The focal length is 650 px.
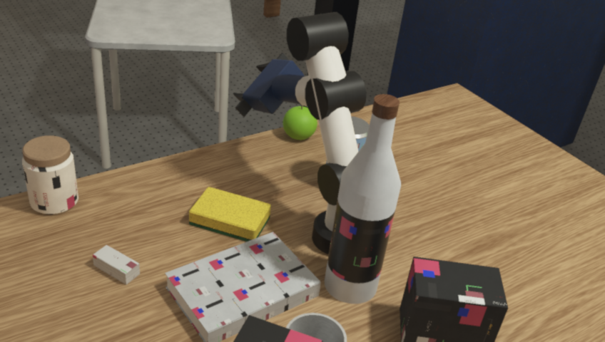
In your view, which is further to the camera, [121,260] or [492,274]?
[121,260]

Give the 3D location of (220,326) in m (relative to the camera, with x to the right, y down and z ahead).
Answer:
(-0.103, 0.194, 0.809)

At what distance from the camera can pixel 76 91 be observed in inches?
100.05

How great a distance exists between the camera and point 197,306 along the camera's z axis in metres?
0.833

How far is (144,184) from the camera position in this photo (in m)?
1.072

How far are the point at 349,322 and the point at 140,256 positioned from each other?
31.2cm

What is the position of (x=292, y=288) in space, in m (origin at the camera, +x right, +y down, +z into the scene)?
(-0.014, 0.158, 0.875)

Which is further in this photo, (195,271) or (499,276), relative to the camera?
(195,271)

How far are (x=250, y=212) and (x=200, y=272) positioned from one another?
148mm

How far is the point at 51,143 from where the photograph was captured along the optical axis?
96.3 centimetres

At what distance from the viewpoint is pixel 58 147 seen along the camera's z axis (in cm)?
95.5

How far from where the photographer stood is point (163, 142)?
2312 millimetres

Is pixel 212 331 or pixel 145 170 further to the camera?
pixel 145 170

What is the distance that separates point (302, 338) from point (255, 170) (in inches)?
22.86

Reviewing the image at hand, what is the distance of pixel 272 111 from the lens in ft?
3.428

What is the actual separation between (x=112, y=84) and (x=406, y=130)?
1.444 meters

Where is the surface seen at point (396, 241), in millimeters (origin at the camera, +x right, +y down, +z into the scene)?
(147, 111, 1017)

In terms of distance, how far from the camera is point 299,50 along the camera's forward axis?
0.904m

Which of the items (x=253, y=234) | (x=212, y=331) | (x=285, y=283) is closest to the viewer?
(x=212, y=331)

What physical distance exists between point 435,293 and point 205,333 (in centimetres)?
29.1

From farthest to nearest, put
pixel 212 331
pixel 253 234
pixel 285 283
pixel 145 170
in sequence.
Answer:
1. pixel 145 170
2. pixel 253 234
3. pixel 285 283
4. pixel 212 331

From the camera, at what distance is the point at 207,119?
2.467 meters

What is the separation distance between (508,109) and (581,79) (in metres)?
0.374
